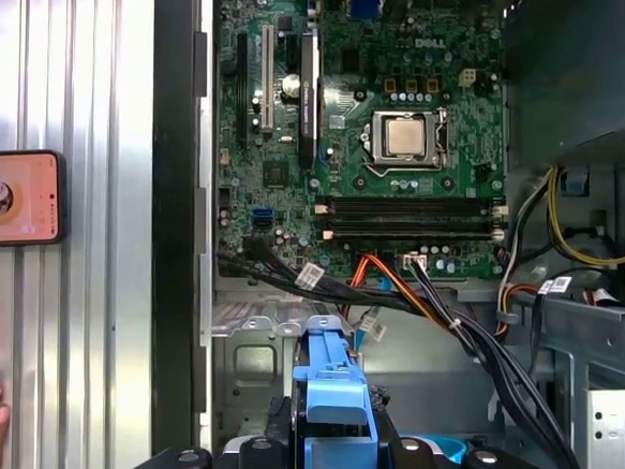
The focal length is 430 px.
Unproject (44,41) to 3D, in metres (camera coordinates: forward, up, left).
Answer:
(0.366, 0.169, 0.234)

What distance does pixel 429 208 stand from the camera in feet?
1.173

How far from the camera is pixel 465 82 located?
363mm

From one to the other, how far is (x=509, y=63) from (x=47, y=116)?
405mm

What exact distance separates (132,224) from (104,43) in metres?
0.161

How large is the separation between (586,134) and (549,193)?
8.0 centimetres

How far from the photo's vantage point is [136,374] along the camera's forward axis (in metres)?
0.359

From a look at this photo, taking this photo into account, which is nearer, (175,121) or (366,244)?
(175,121)

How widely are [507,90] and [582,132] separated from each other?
113 millimetres

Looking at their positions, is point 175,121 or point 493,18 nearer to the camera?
point 175,121

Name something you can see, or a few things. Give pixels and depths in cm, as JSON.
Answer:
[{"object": "case", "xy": [175, 200], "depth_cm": 19.5}, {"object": "phone", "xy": [8, 195], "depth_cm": 34.6}]

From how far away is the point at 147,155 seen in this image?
14.44 inches

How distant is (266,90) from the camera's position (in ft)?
1.149

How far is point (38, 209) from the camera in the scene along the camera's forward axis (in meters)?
0.346

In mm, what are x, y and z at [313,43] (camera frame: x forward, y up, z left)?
(293, 130, -1)

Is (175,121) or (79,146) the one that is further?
(79,146)

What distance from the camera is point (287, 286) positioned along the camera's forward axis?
29.6cm

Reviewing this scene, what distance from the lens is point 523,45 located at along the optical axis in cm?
35.6
